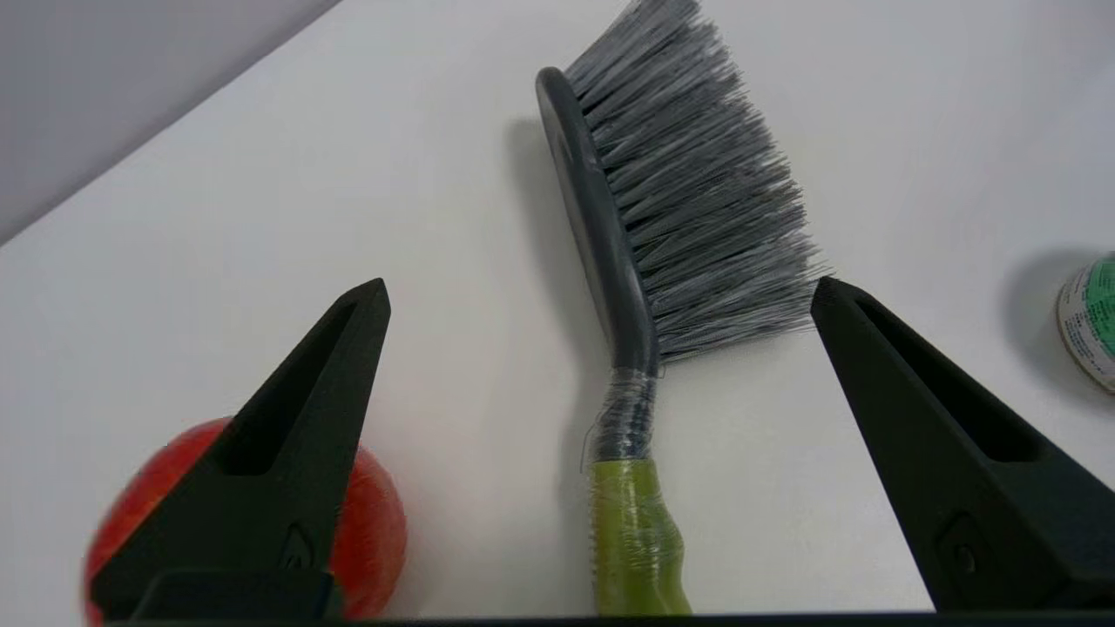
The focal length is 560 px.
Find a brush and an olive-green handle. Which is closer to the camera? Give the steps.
Brush: pixel (679, 188), depth ≈ 19.5 cm
Olive-green handle: pixel (637, 536), depth ≈ 16.5 cm
Depths: 16.5 < 19.5
Closer to the camera: olive-green handle
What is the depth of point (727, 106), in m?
0.200
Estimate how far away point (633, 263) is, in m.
0.190
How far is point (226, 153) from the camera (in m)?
0.282
